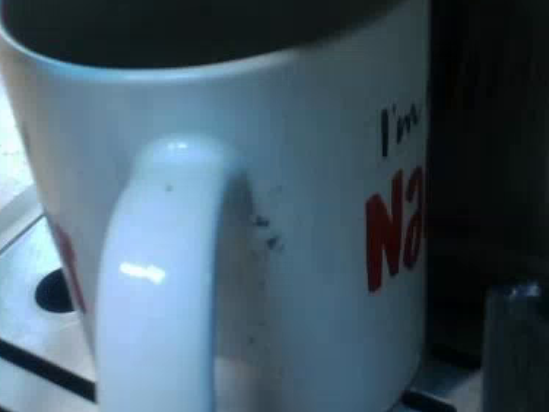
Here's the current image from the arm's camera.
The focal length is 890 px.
The photo places the spot at (59,351) at a depth of 8.5 inches.
The spot at (489,278) has a depth from the camera of 8.8 inches.
From the camera, the spot at (389,408) is more distant than the spot at (406,85) by 1.7 inches.
Measured from the camera, the spot at (489,279) is 8.8 inches away.
The depth of the spot at (8,241) is 10.1 inches.
The z-distance from the camera to the spot at (427,319) is 8.5 inches.
The spot at (489,278) and the spot at (427,319) sit about 0.8 inches from each other.
The spot at (59,351) lies at a distance from the spot at (406,85) of about 4.4 inches.
